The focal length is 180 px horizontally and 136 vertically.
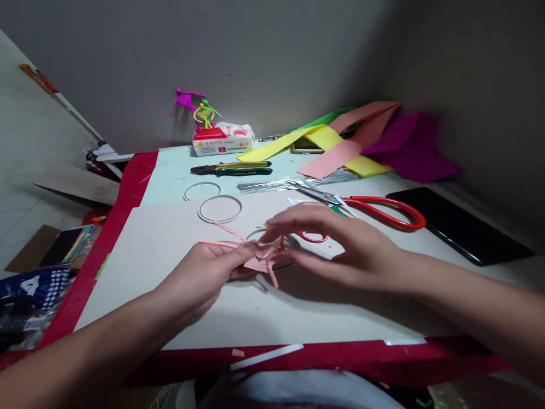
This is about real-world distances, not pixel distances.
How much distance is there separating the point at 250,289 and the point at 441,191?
39.1cm

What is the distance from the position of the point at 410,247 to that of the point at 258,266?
22.4cm

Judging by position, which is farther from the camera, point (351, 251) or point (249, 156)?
point (249, 156)

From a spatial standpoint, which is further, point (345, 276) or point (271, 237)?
point (271, 237)

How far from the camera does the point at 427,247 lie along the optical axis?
0.965 ft

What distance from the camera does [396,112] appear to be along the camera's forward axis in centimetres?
48.6

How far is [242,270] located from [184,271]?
0.077m

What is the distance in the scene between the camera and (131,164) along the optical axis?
47.1cm

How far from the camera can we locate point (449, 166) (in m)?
0.414

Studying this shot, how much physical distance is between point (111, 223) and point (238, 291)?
0.307m

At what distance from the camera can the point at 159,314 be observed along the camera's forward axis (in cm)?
12.8

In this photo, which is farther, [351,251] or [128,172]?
[128,172]

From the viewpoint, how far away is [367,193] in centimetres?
36.7

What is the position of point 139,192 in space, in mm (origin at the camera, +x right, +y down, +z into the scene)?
(-318, -38, 366)

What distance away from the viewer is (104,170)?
1.222 meters

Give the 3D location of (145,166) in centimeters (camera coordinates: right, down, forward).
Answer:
(-36.8, -14.8, 44.7)

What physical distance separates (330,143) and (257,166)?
210 millimetres

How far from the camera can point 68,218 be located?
0.955m

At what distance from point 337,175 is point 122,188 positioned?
527mm

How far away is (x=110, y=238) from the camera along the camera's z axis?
26.8 centimetres

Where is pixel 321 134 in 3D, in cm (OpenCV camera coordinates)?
(12.4, -25.2, 51.8)

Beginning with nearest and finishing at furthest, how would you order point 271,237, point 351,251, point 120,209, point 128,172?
point 351,251 → point 271,237 → point 120,209 → point 128,172

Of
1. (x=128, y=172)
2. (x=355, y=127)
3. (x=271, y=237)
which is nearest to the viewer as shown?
(x=271, y=237)
